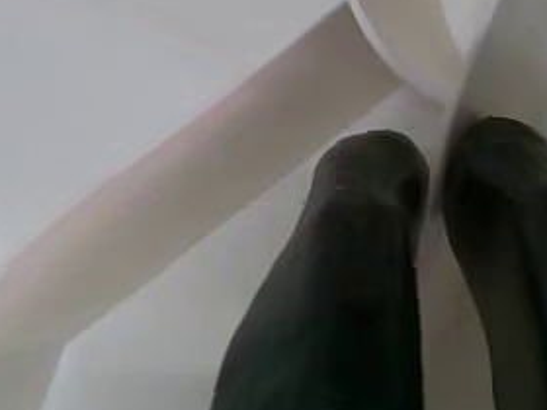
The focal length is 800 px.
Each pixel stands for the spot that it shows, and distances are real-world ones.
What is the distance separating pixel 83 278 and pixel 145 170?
0.076 feet

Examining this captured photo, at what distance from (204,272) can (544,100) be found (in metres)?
0.063

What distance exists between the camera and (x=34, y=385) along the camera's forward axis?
154 mm

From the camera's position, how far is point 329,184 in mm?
82

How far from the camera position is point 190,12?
0.140m

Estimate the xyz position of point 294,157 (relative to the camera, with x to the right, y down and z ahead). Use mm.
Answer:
(3, -8, 124)

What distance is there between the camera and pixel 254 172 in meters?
0.127

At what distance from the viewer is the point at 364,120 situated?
0.386ft

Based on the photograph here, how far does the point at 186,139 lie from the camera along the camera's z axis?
13.0 cm

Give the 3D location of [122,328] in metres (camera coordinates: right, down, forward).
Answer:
(-0.026, 0.021, 0.146)

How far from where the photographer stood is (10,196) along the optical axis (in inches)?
6.50

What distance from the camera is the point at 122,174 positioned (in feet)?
0.450

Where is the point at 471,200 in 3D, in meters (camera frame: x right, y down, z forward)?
(0.021, -0.001, 0.083)

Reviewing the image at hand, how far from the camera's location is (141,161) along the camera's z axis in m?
0.135
